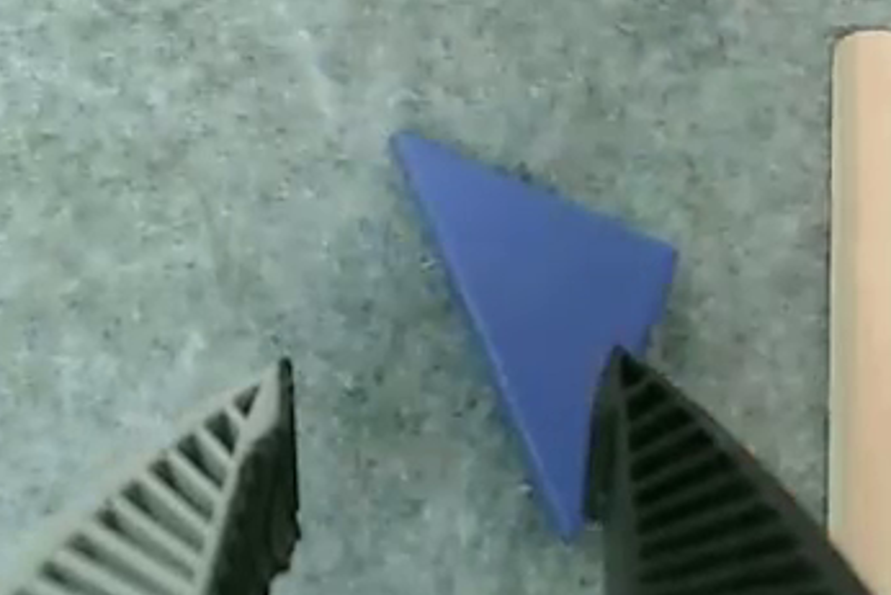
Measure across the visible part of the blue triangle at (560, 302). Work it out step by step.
Real size ≈ 3.3 cm
Edge pixels: (482, 336), (674, 254)
Size in the image = √((674 − 482)² + (336 − 254)²) = 209 px
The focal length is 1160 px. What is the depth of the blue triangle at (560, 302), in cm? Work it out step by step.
Depth = focal length × real size / size in the image = 1160 × 3.3 / 209 = 18.3 cm
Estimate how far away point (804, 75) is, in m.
0.201
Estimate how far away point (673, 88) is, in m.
0.197
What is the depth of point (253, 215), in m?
0.182
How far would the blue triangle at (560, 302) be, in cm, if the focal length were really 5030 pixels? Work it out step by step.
Depth = focal length × real size / size in the image = 5030 × 3.3 / 209 = 79.4 cm
